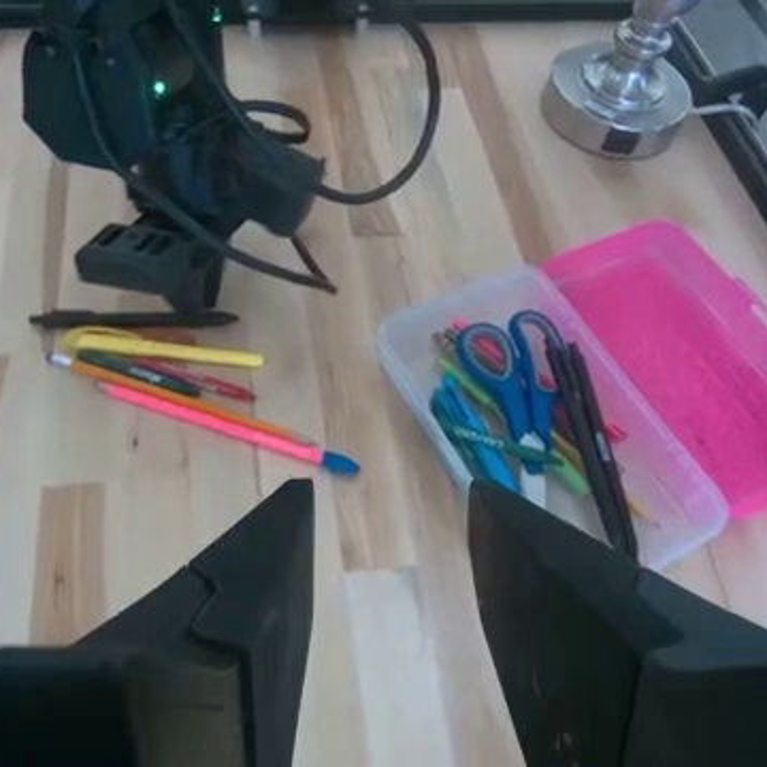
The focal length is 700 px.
<question>How far should you strafe to line up with the long orange pencil seen at (62,361), in cm? Answer in JSON. Positive means right.</question>
<answer>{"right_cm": -19.0}</answer>
